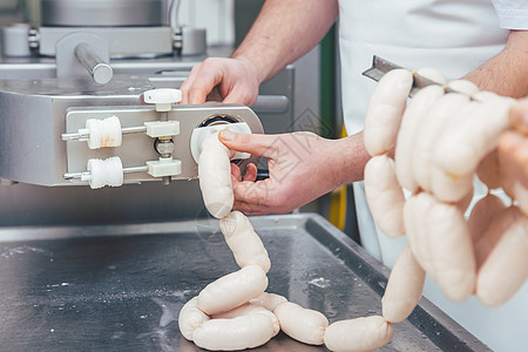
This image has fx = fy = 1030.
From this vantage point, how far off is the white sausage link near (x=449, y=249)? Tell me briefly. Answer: About 41.8 inches from the camera.
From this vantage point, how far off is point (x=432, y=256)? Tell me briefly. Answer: About 42.4 inches from the camera.
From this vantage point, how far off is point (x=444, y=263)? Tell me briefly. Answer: About 42.0 inches from the camera.
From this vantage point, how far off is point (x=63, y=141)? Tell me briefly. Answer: About 55.2 inches from the camera.
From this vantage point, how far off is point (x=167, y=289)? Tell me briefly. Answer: About 61.0 inches from the camera.
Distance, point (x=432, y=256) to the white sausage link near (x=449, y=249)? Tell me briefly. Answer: Around 0.9 inches, point to point.
